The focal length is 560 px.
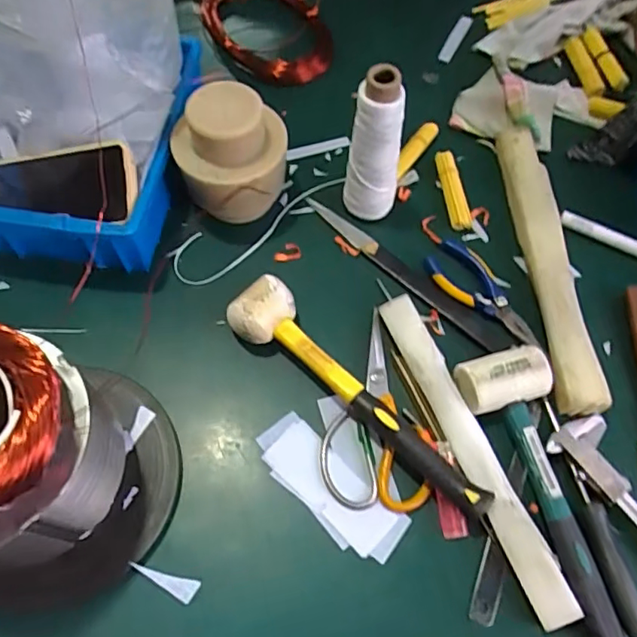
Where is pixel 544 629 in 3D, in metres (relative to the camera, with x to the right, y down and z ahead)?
(0.173, 0.238, 0.431)

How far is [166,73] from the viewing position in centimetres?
55.2

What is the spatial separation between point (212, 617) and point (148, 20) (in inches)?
20.48

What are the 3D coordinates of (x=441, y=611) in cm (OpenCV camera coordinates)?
(9.8, 23.4, 44.9)

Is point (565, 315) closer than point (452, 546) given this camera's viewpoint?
No

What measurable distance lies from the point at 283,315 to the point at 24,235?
10.47 inches

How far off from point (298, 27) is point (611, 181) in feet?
1.46

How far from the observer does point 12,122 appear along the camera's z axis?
1.840ft

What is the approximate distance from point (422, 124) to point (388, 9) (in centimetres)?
21.3

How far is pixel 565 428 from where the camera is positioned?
508 millimetres

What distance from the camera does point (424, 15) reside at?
2.600ft

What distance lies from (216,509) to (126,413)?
0.12 m

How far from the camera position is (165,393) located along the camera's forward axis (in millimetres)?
538

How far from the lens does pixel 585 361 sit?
1.712 feet

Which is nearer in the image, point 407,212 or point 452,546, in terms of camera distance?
point 452,546

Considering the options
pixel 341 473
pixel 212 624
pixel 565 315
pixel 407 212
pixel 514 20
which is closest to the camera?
pixel 212 624

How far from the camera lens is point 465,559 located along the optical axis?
0.46 meters

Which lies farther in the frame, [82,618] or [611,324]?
[611,324]

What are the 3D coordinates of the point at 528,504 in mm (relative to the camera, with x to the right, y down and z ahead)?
(181, 160, 485)

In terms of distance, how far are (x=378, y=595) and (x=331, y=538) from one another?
57 mm

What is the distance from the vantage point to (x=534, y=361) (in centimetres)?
49.7

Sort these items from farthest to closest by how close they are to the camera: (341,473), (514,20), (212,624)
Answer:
(514,20)
(341,473)
(212,624)

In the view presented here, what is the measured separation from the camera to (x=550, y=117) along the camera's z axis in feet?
2.28
